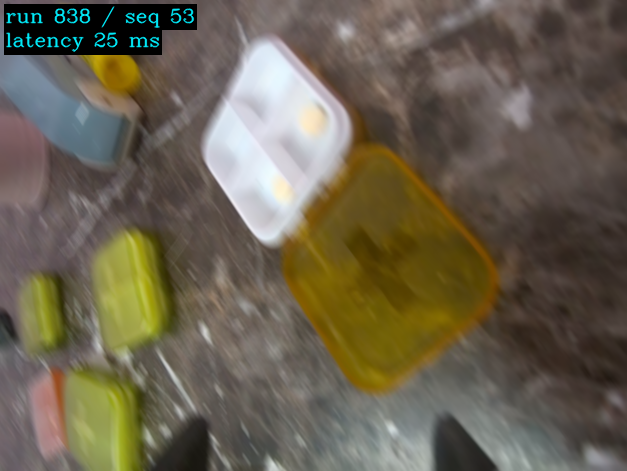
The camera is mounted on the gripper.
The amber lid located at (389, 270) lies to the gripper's right.
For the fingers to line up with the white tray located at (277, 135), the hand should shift 19 mm left.
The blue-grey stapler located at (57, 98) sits 235 mm from the gripper's fingertips.
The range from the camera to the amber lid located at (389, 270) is 137 mm.
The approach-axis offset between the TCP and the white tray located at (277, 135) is 87 mm.
